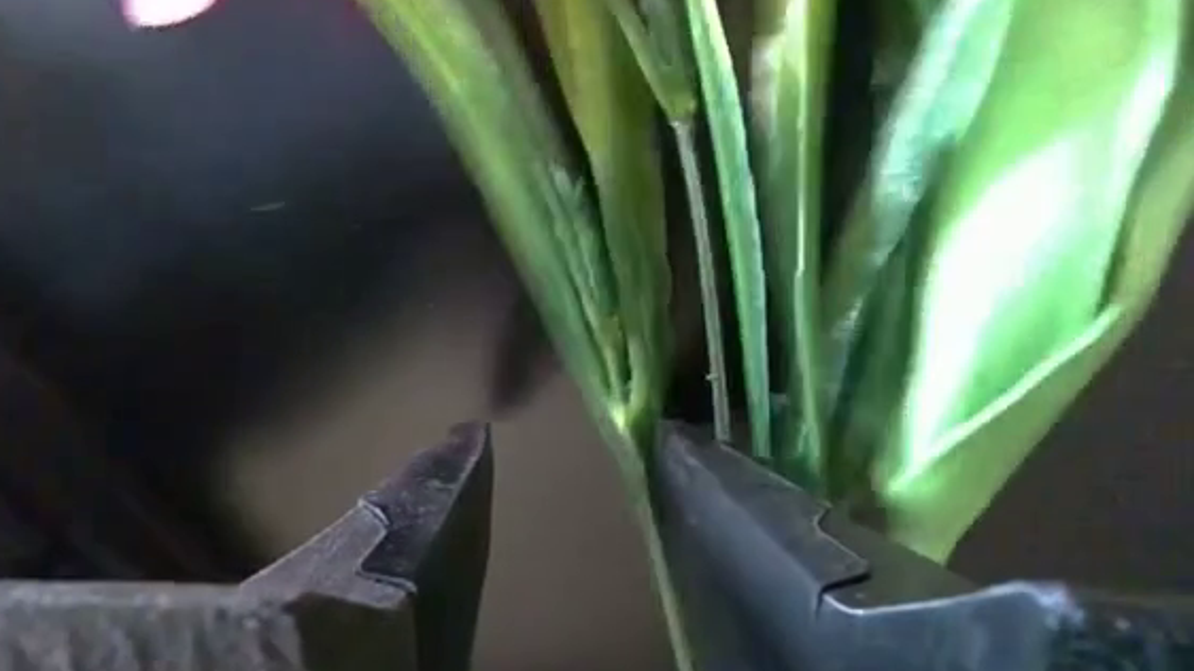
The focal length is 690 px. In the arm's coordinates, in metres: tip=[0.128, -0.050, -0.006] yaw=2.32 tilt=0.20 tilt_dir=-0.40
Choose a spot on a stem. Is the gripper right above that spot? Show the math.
Stem: at (687, 147)
Going straight down, the gripper lands at: (584, 444)
Offset right in the image ≈ 0.012 m
Offset up in the image ≈ 0.048 m
Image right, in the arm's axes = (cos(yaw), sin(yaw)) = (cos(2.32), sin(2.32)) = (-0.681, 0.732)
Image up, in the arm's axes = (-sin(yaw), cos(yaw)) = (-0.732, -0.681)
Move = offset right × image right + offset up × image up = 0.012 × (-0.681, 0.732) + 0.048 × (-0.732, -0.681) = (-0.043, -0.024) m
Target = tip + move = (0.128, -0.050) + (-0.043, -0.024) = (0.085, -0.074) m
Length of the move = √((-0.043)² + (-0.024)²) = 0.049 m
Lined up (within 0.02 m)? 0.049 ≥ 0.02, so no
